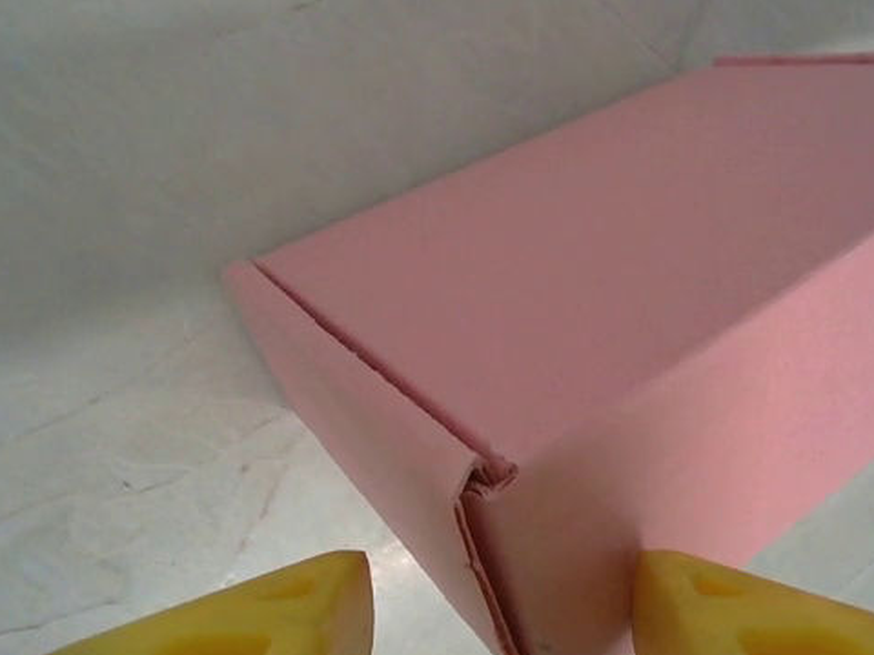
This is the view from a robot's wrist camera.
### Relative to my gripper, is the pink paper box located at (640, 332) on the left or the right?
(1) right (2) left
1

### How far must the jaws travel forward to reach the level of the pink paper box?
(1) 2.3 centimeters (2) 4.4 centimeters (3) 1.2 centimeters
3

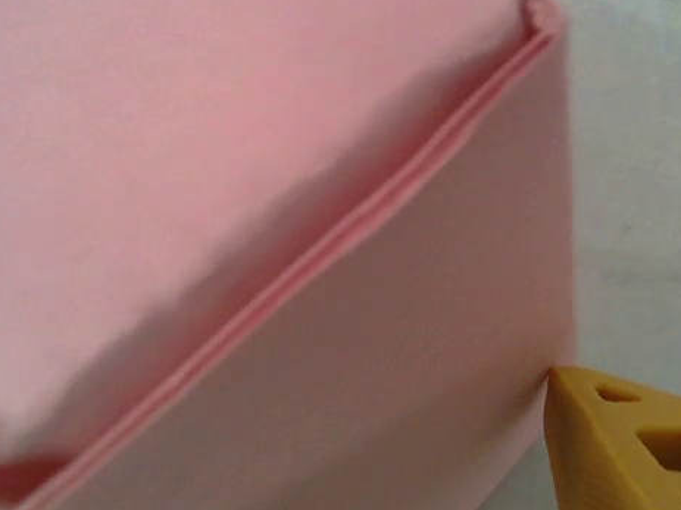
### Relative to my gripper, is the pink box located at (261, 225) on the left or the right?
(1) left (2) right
1

